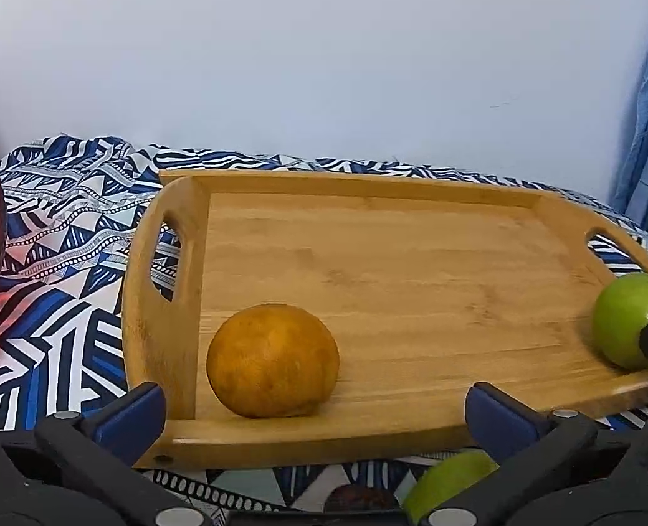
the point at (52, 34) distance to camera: 42.2 centimeters
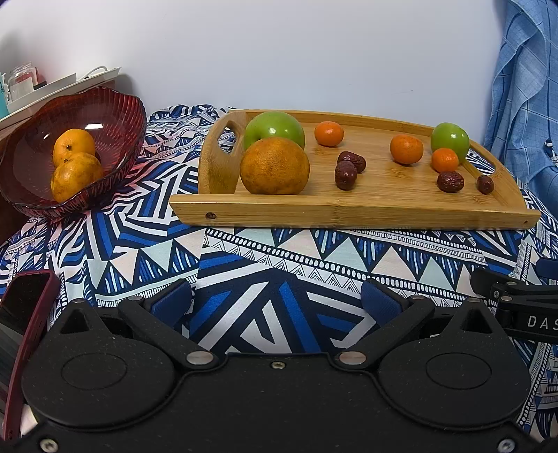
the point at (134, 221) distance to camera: 20.5 centimeters
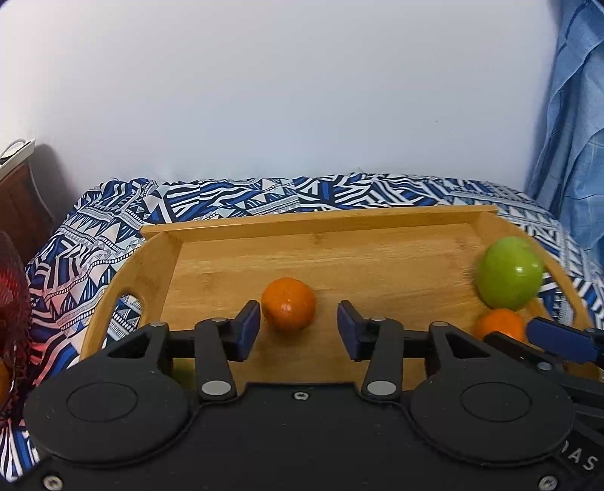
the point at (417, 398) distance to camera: 5.3 centimeters
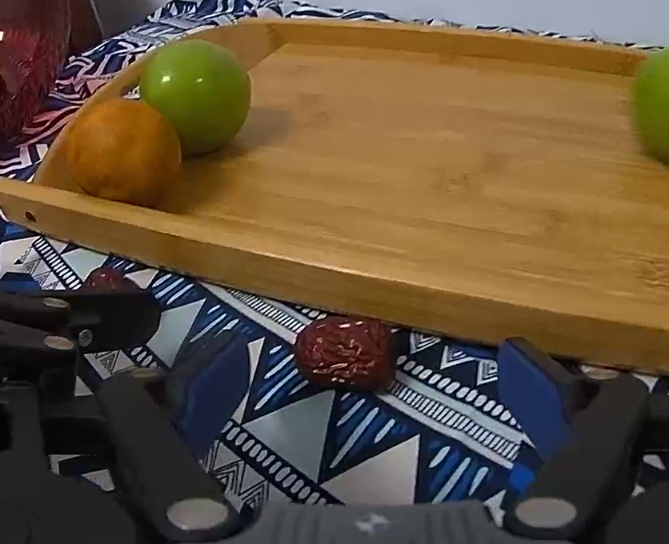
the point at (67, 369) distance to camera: 11.8 centimeters
